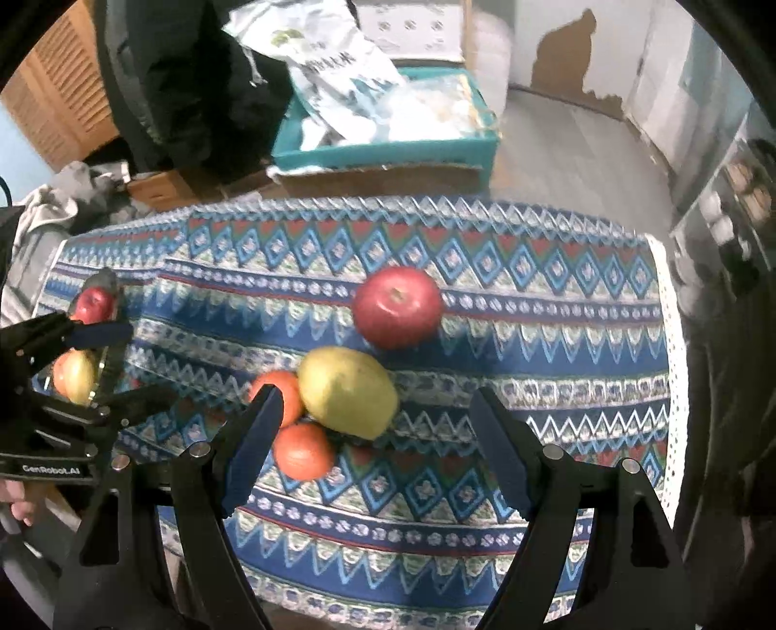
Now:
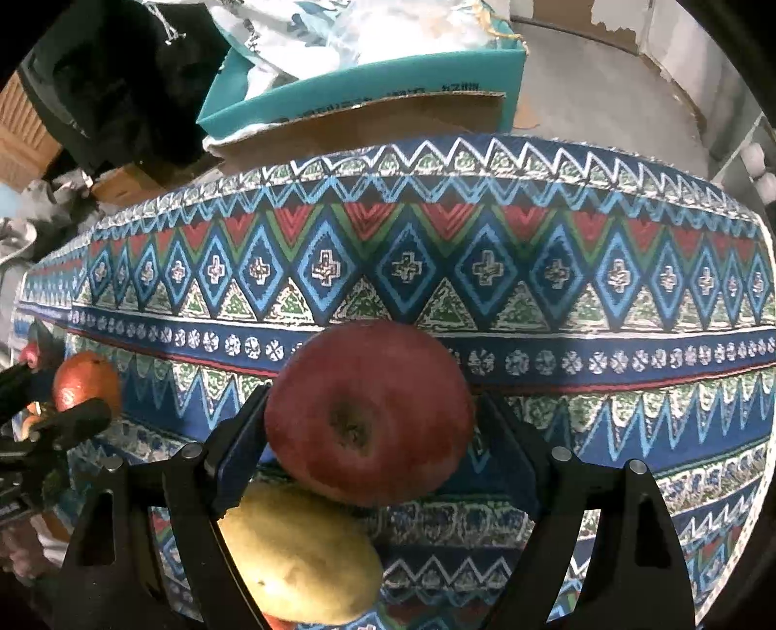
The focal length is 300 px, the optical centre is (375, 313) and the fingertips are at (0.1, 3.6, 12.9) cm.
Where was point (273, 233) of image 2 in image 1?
[349, 232]
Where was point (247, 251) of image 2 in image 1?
[332, 239]
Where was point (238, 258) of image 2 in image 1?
[325, 242]
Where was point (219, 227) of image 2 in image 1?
[314, 224]
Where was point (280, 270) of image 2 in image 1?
[351, 250]
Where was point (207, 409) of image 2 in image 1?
[289, 325]
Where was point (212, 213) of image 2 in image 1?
[309, 217]
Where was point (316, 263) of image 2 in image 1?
[371, 249]
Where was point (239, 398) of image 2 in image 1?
[315, 317]
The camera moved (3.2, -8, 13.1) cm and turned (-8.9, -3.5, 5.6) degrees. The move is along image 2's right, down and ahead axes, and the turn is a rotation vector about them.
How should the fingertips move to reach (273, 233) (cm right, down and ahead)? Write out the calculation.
In image 1: (349, 232)
Lens distortion: small
Without the rotation = (349, 232) rotated by (8.9, 3.5, -5.6) degrees = (356, 182)
Disparity in x = 356 - 273 = 83 px
Pixels from centre = 356 - 375 = -19 px
Depth = (focal length × move right - pixels from centre × move ahead) / disparity = (300 × 3.2 - (-19) × 13.1) / 83 = (960 - (-248.9)) / 83 = 1208.9 / 83 = 14.6 cm
Right of the camera ≈ -5.3 cm
Down from the camera ≈ -4.2 cm
From the fingertips = (right, down, depth) - fingertips = (-5.3, -4.2, 14.6) - (0.1, 3.6, 12.9) = (-5.4, -7.8, 1.7) cm
Between the fingers? no
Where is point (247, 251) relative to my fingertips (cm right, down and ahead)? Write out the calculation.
In image 1: (332, 239)
Lens distortion: too large to triangulate
Depth by eye ≈ 14.3 cm
Right of the camera ≈ -6.6 cm
Down from the camera ≈ -3.2 cm
From the fingertips = (right, down, depth) - fingertips = (-6.6, -3.2, 14.3) - (0.1, 3.6, 12.9) = (-6.7, -6.8, 1.4) cm
Between the fingers? no
